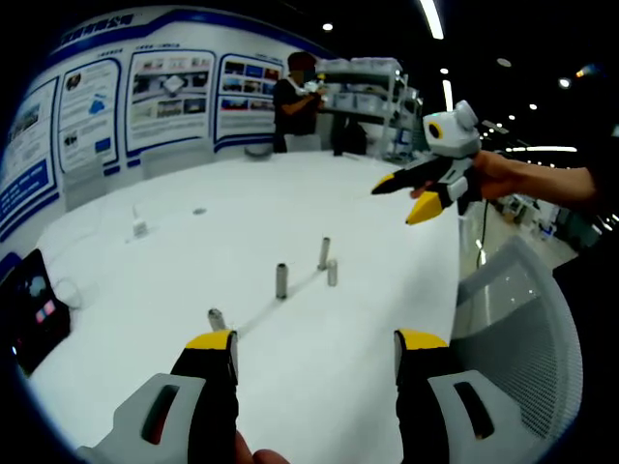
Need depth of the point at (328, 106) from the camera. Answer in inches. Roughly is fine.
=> 93
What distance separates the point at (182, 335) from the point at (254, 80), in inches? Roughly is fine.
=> 104
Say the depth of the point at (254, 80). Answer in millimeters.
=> 1863
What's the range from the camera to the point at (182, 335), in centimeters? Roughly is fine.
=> 19
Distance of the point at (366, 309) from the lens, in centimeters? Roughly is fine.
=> 27
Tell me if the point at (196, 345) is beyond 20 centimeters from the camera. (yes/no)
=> no
